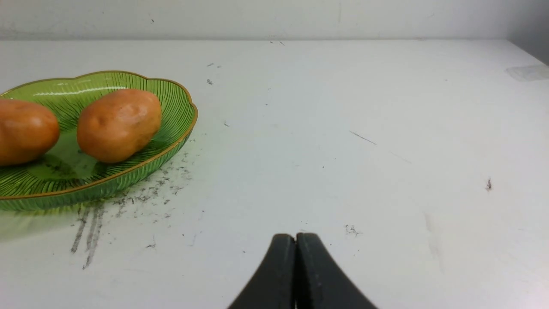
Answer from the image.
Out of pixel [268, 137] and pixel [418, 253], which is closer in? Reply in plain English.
Pixel [418, 253] is in front.
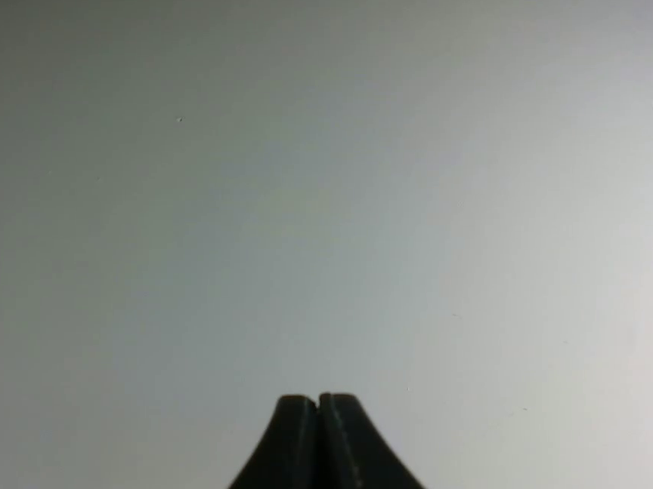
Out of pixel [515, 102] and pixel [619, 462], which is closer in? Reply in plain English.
Pixel [619, 462] is in front.
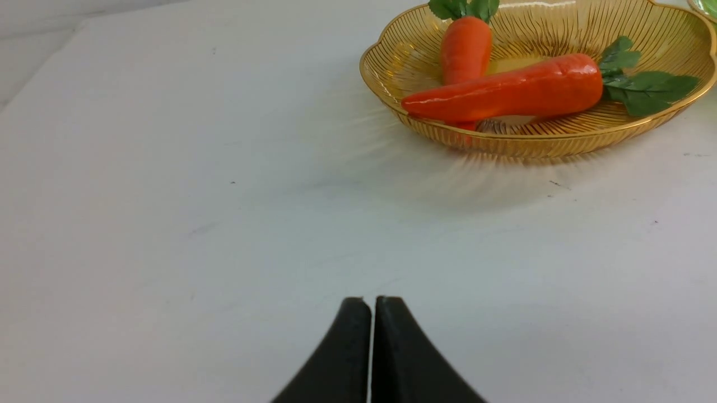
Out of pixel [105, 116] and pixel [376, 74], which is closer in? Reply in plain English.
Pixel [376, 74] is in front.
